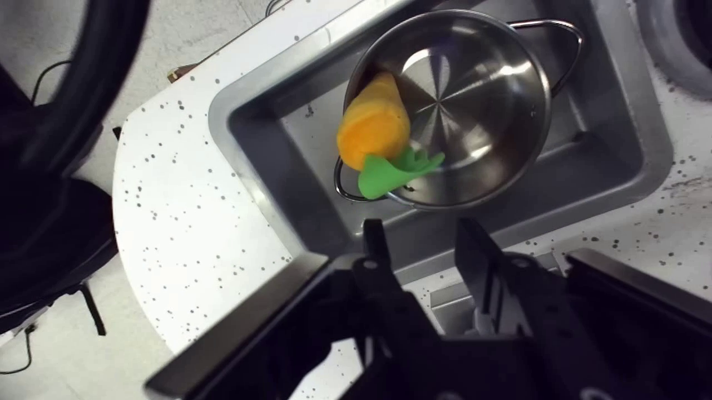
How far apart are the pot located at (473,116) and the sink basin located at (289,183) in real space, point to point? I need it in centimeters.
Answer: They're about 13.6 cm apart.
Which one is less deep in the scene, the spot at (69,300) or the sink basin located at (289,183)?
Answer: The sink basin located at (289,183) is nearer the lens.
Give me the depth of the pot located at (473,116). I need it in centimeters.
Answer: I'd estimate 27.3 cm.
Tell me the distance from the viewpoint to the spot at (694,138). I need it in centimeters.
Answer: Maybe 23.4 cm.
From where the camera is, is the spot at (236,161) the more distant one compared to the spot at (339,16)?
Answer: yes
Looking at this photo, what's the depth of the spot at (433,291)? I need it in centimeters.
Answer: Estimated at 30.5 cm.
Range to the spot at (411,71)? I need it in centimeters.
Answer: 26.4 cm or so.
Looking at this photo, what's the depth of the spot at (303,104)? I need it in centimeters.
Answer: 29.0 cm or so.
